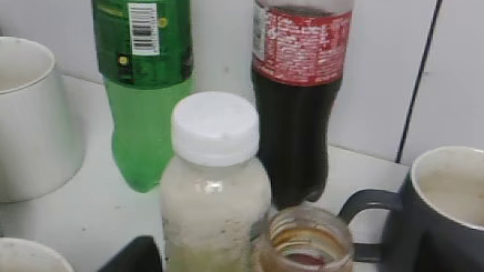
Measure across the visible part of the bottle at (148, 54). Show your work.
Real span ≈ 5.6 cm
Endpoints: (98, 56), (191, 53)
Span in pixels = √((191 − 98)² + (56 − 53)²) = 93 px
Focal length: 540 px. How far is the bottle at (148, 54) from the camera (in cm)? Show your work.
Depth = focal length × real span / span in pixels = 540 × 5.6 / 93 = 32.5 cm
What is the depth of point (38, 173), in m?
0.381
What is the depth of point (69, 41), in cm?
49.7
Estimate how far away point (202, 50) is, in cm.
45.0
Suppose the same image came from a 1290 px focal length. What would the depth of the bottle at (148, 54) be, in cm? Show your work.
Depth = focal length × real span / span in pixels = 1290 × 5.6 / 93 = 77.7 cm
